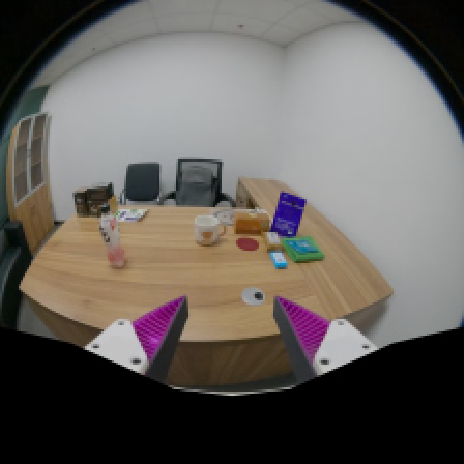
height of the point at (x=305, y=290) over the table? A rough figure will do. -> Approx. 0 cm
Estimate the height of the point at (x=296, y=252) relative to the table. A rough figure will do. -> Approx. 3 cm
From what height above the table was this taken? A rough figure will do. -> Approx. 40 cm
